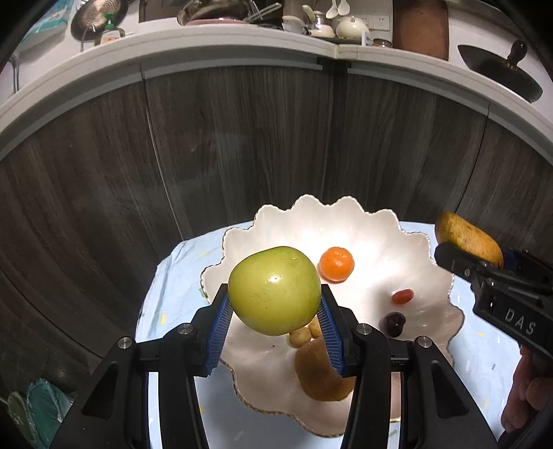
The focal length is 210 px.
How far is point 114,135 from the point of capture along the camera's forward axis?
0.714 ft

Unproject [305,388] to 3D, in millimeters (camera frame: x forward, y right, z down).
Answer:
(144, 27, 130)

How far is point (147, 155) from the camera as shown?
0.271 metres

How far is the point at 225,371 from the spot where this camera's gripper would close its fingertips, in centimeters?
12.7

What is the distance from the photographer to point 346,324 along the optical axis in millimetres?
81

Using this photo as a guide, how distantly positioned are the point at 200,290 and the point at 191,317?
0.039m

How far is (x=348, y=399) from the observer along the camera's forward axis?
0.475 ft

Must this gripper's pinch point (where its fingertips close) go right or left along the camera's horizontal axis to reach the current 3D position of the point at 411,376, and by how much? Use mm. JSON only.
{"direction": "right", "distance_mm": 50}

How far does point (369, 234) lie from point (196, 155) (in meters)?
0.306

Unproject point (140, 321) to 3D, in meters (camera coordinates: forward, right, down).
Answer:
(0.213, -0.168, 0.109)

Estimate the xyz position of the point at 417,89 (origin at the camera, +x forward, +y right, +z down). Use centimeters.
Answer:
(28.2, 29.5, -29.8)

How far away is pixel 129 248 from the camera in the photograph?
0.325m

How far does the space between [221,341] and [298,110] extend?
47.4 centimetres

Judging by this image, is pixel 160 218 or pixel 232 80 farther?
pixel 160 218

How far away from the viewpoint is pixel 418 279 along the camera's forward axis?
0.227m

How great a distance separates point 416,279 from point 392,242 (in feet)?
0.205

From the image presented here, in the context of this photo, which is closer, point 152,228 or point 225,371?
point 225,371

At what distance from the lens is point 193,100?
0.271 m

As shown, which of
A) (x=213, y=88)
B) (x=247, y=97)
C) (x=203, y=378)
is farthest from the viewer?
(x=247, y=97)

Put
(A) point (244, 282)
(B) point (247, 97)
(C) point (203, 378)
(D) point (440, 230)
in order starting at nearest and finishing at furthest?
1. (A) point (244, 282)
2. (D) point (440, 230)
3. (C) point (203, 378)
4. (B) point (247, 97)

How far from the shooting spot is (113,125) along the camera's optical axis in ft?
0.680

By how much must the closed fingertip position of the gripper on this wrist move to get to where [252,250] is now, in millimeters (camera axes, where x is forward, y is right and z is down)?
(124, -26, -16)

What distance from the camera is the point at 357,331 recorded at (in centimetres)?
7.4

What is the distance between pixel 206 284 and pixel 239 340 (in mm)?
62

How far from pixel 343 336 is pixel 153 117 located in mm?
345

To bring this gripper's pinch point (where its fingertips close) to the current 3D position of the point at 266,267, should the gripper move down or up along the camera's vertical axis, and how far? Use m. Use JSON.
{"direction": "up", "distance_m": 0.021}
